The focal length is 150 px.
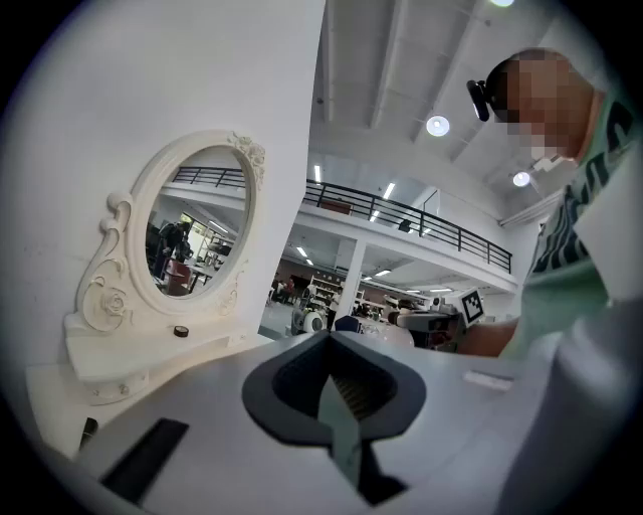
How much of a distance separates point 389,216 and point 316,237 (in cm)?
201.8

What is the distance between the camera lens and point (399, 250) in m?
3.212

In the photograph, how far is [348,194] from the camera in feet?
12.838

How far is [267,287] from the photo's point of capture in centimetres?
123.5

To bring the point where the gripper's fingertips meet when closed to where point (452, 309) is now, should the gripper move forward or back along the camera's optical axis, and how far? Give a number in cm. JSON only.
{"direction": "forward", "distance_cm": 12.1}

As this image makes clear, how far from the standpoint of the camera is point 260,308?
3.863 feet

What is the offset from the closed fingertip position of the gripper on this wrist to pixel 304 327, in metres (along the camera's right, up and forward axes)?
(-0.230, -0.805, 1.613)

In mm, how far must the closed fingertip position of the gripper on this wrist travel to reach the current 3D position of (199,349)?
650

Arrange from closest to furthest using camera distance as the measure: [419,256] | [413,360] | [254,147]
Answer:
[413,360], [254,147], [419,256]

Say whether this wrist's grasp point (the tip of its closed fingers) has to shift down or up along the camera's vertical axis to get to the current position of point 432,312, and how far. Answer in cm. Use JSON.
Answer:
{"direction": "down", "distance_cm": 6.0}

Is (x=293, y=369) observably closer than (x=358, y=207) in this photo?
Yes

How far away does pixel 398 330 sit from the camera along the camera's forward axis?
253 millimetres

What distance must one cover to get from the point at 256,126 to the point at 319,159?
5.173m

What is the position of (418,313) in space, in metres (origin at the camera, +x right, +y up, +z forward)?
(0.182, -0.109, 0.253)

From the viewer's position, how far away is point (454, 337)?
0.208 m

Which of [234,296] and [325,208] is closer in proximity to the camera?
[234,296]

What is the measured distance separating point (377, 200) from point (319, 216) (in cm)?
168.8

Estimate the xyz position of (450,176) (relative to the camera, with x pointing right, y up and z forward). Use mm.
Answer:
(4196, 2636, 3788)

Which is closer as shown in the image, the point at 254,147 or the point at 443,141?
the point at 254,147

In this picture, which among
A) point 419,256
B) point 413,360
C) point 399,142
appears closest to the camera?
point 413,360

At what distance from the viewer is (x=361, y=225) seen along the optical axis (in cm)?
333.9

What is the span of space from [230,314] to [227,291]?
16.2 centimetres

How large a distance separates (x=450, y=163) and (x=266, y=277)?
19.779 ft

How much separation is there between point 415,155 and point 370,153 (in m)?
1.458

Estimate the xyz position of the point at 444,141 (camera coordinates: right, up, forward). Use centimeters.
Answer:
(368.5, 350.2, 319.8)

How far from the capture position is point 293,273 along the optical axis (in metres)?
6.676

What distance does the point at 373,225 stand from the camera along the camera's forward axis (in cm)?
333.4
